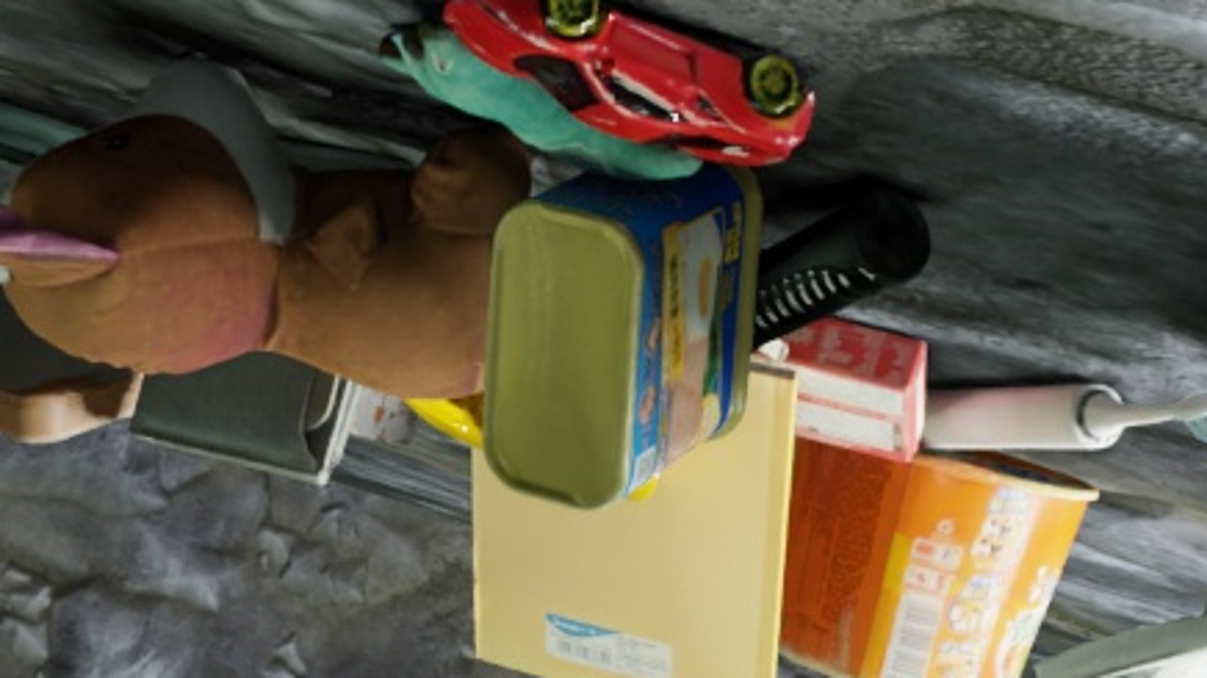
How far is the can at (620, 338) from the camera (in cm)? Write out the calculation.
Edge pixels: (594, 172), (594, 508)
Physical size ~ 10.6 cm
Apparent size = 508 - 172 = 336 px
Focal length ~ 2540 px
Distance from the camera = focal length * physical size / apparent size = 2540 * 10.6 / 336 = 80.1 cm
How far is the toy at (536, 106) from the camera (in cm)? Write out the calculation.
Edge pixels: (388, 34), (669, 180)
Physical size ~ 9.5 cm
Apparent size = sqrt((669 - 388)**2 + (180 - 34)**2) = 317 px
Distance from the camera = focal length * physical size / apparent size = 2540 * 9.5 / 317 = 76.1 cm
